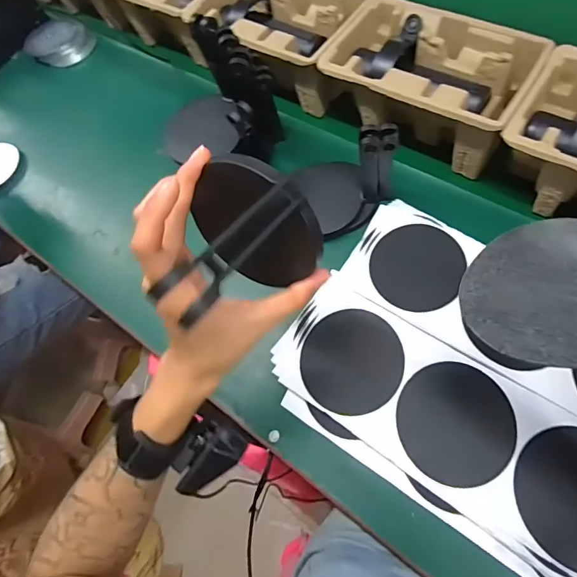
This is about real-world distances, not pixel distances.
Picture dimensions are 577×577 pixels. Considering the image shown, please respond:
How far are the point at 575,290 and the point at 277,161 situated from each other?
462 millimetres

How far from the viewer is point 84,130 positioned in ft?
2.177

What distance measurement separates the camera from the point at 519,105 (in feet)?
1.267

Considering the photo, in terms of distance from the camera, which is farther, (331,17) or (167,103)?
(167,103)

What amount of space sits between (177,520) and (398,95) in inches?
41.83

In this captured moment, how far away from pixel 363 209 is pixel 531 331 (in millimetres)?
324

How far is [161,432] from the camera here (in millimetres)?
323

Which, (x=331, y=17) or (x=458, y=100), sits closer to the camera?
(x=458, y=100)

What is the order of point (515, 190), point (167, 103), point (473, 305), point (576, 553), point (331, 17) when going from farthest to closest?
point (167, 103) → point (331, 17) → point (515, 190) → point (576, 553) → point (473, 305)

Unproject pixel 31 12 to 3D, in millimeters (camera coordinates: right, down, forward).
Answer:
(-468, -509, 755)

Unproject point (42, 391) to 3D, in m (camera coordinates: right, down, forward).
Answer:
(-0.719, 0.293, 1.365)

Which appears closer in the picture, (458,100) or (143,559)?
(458,100)

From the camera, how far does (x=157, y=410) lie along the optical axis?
0.321m

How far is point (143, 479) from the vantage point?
0.345m

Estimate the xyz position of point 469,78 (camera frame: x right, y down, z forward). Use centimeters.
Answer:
(21.4, -24.9, 45.9)

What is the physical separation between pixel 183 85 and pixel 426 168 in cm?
40.9

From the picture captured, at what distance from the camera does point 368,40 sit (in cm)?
50.7

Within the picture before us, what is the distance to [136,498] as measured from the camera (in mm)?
355

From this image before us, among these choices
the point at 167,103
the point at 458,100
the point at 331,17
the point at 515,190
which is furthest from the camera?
the point at 167,103

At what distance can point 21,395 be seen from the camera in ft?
4.396

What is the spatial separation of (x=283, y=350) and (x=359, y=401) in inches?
3.82

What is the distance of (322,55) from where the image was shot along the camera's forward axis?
18.36 inches

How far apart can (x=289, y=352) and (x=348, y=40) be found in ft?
1.218
